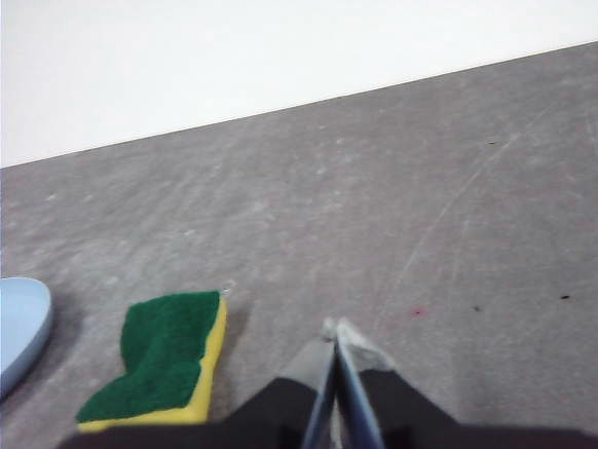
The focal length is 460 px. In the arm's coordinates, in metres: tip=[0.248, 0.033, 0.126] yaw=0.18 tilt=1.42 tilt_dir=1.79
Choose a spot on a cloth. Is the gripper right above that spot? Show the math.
Cloth: pixel (165, 360)
Spot straight below the gripper: below the picture
Offset right in the picture ≈ -0.120 m
Offset up in the picture ≈ 0.101 m
Picture right, in the arm's axes = (cos(yaw), sin(yaw)) = (cos(0.18), sin(0.18)) = (0.984, 0.179)
Picture up, in the arm's axes = (-sin(yaw), cos(yaw)) = (-0.179, 0.984)
Move = offset right × picture right + offset up × picture up = -0.120 × (0.984, 0.179) + 0.101 × (-0.179, 0.984) = (-0.136, 0.078) m
Target = tip + move = (0.248, 0.033) + (-0.136, 0.078) = (0.112, 0.111) m
Length of the move = √((-0.136)² + 0.078²) = 0.157 m
Lined up (within 0.02 m)? 0.157 ≥ 0.02, so no
